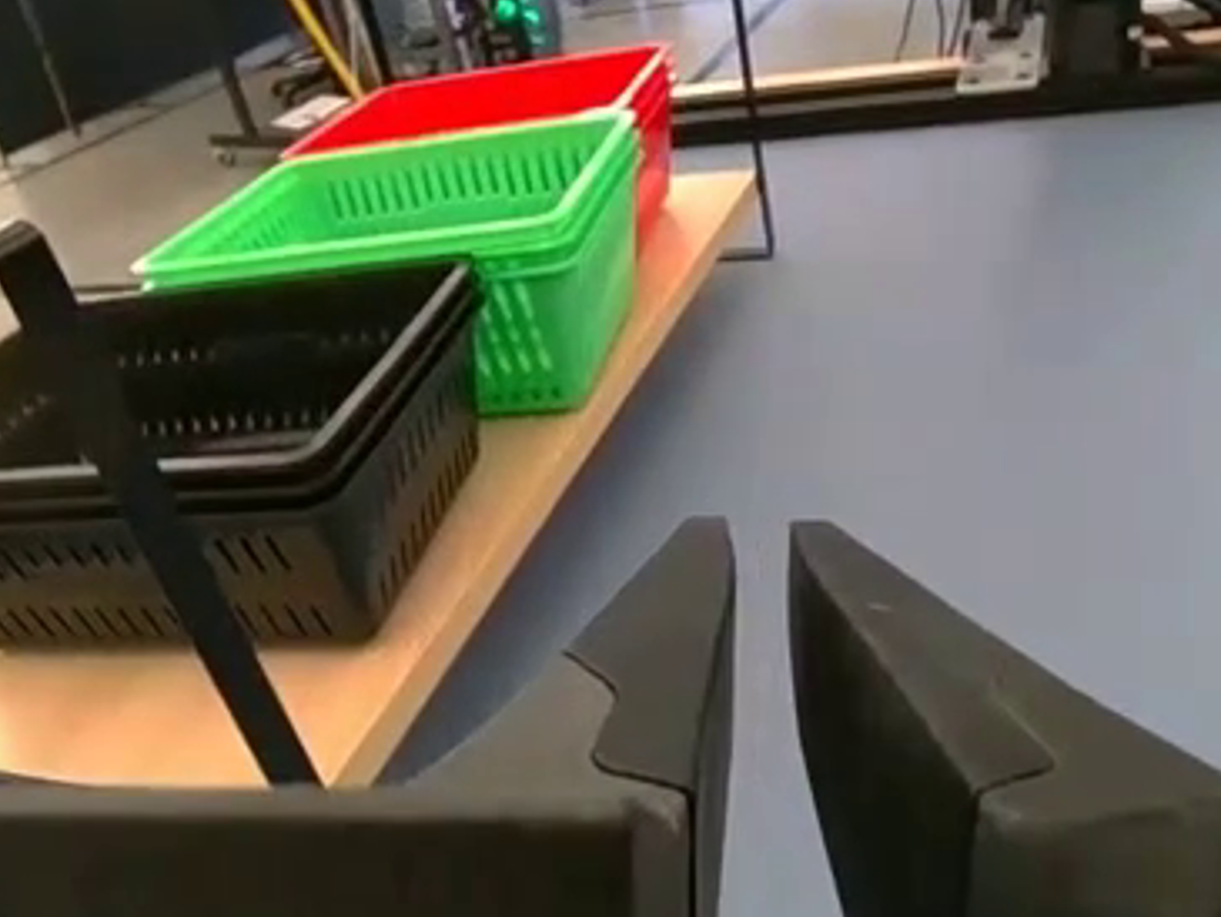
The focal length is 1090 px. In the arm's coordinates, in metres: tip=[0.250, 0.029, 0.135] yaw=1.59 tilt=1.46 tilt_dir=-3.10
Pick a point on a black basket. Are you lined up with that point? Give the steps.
Black basket: pixel (25, 570)
Going straight down, the gripper lands: below the picture
Error right in the picture ≈ -0.191 m
Error up in the picture ≈ 0.137 m
Picture right, in the arm's axes = (cos(yaw), sin(yaw)) = (cos(1.59), sin(1.59)) = (-0.019, 1.000)
Picture up, in the arm's axes = (-sin(yaw), cos(yaw)) = (-1.000, -0.019)
Move = error right · picture right + error up · picture up = -0.191 · (-0.019, 1.000) + 0.137 · (-1.000, -0.019) = (-0.133, -0.194) m
New position = tip + move = (0.250, 0.029) + (-0.133, -0.194) = (0.117, -0.165) m
Length of the move = √((-0.133)² + (-0.194)²) = 0.235 m
Lined up (within 0.02 m)? 0.235 ≥ 0.02, so no
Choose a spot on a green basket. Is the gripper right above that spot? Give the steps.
Green basket: pixel (543, 245)
Going straight down, the gripper lands: below the picture
Error right in the picture ≈ -0.056 m
Error up in the picture ≈ 0.224 m
Picture right, in the arm's axes = (cos(yaw), sin(yaw)) = (cos(1.59), sin(1.59)) = (-0.019, 1.000)
Picture up, in the arm's axes = (-sin(yaw), cos(yaw)) = (-1.000, -0.019)
Move = error right · picture right + error up · picture up = -0.056 · (-0.019, 1.000) + 0.224 · (-1.000, -0.019) = (-0.223, -0.060) m
New position = tip + move = (0.250, 0.029) + (-0.223, -0.060) = (0.027, -0.031) m
Length of the move = √((-0.223)² + (-0.060)²) = 0.231 m
Lined up (within 0.02 m)? 0.231 ≥ 0.02, so no
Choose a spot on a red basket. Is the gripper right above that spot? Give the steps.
Red basket: pixel (476, 98)
Going straight down, the gripper lands: below the picture
Error right in the picture ≈ -0.106 m
Error up in the picture ≈ 0.419 m
Picture right, in the arm's axes = (cos(yaw), sin(yaw)) = (cos(1.59), sin(1.59)) = (-0.019, 1.000)
Picture up, in the arm's axes = (-sin(yaw), cos(yaw)) = (-1.000, -0.019)
Move = error right · picture right + error up · picture up = -0.106 · (-0.019, 1.000) + 0.419 · (-1.000, -0.019) = (-0.417, -0.114) m
New position = tip + move = (0.250, 0.029) + (-0.417, -0.114) = (-0.167, -0.085) m
Length of the move = √((-0.417)² + (-0.114)²) = 0.432 m
Lined up (within 0.02 m)? 0.432 ≥ 0.02, so no
